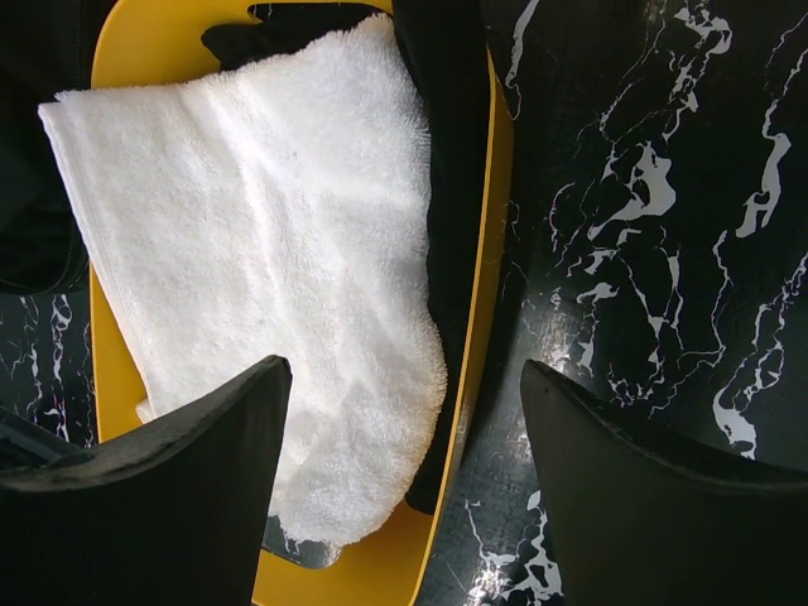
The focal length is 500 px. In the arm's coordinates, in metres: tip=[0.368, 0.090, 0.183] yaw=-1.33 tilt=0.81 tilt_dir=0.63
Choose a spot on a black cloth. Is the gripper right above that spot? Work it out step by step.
Black cloth: pixel (448, 190)
Spot straight below the gripper: (464, 332)
Error right in the image ≈ 0.001 m
Error up in the image ≈ 0.057 m
Image right, in the arm's axes = (cos(yaw), sin(yaw)) = (cos(-1.33), sin(-1.33)) = (0.238, -0.971)
Image up, in the arm's axes = (-sin(yaw), cos(yaw)) = (0.971, 0.238)
Move = error right × image right + error up × image up = 0.001 × (0.238, -0.971) + 0.057 × (0.971, 0.238) = (0.056, 0.013) m
Target = tip + move = (0.368, 0.090) + (0.056, 0.013) = (0.424, 0.103) m
Distance to move = √(0.056² + 0.013²) = 0.057 m
Lined up (within 0.02 m)? 0.057 ≥ 0.02, so no
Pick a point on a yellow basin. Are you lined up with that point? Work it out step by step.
Yellow basin: pixel (486, 253)
Spot straight below the gripper: (464, 332)
Error right in the image ≈ 0.009 m
Error up in the image ≈ 0.034 m
Image right, in the arm's axes = (cos(yaw), sin(yaw)) = (cos(-1.33), sin(-1.33)) = (0.238, -0.971)
Image up, in the arm's axes = (-sin(yaw), cos(yaw)) = (0.971, 0.238)
Move = error right × image right + error up × image up = 0.009 × (0.238, -0.971) + 0.034 × (0.971, 0.238) = (0.035, -0.001) m
Target = tip + move = (0.368, 0.090) + (0.035, -0.001) = (0.403, 0.089) m
Distance to move = √(0.035² + (-0.001)²) = 0.035 m
Lined up (within 0.02 m)? 0.035 ≥ 0.02, so no
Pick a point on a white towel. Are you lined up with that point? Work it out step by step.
White towel: pixel (253, 253)
Spot straight below the gripper: (464, 332)
Error right in the image ≈ -0.138 m
Error up in the image ≈ 0.032 m
Image right, in the arm's axes = (cos(yaw), sin(yaw)) = (cos(-1.33), sin(-1.33)) = (0.238, -0.971)
Image up, in the arm's axes = (-sin(yaw), cos(yaw)) = (0.971, 0.238)
Move = error right × image right + error up × image up = -0.138 × (0.238, -0.971) + 0.032 × (0.971, 0.238) = (-0.002, 0.142) m
Target = tip + move = (0.368, 0.090) + (-0.002, 0.142) = (0.366, 0.232) m
Distance to move = √((-0.002)² + 0.142²) = 0.142 m
Lined up (within 0.02 m)? 0.142 ≥ 0.02, so no
